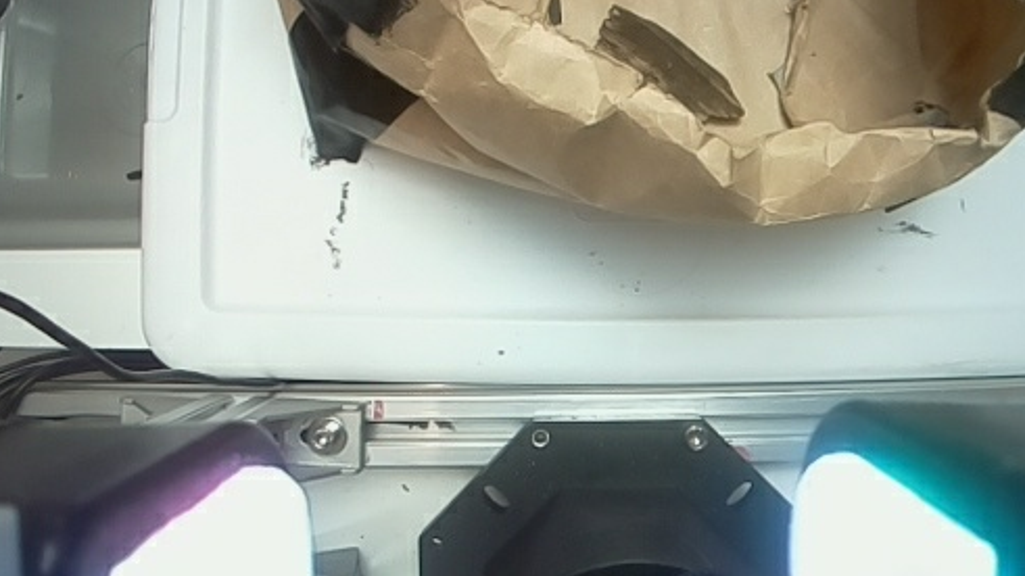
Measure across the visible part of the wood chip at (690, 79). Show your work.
Real size: about 6.9 cm
Edges: (604, 20), (742, 114)
Apparent size = sqrt((742 - 604)^2 + (114 - 20)^2) = 167 px
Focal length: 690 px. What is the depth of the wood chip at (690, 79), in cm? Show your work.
Distance from the camera = focal length * real size / apparent size = 690 * 6.9 / 167 = 28.5 cm
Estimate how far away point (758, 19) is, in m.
0.292
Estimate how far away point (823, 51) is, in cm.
28.8
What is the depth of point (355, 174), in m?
0.290
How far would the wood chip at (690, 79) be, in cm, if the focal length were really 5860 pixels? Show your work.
Distance from the camera = focal length * real size / apparent size = 5860 * 6.9 / 167 = 242.1 cm
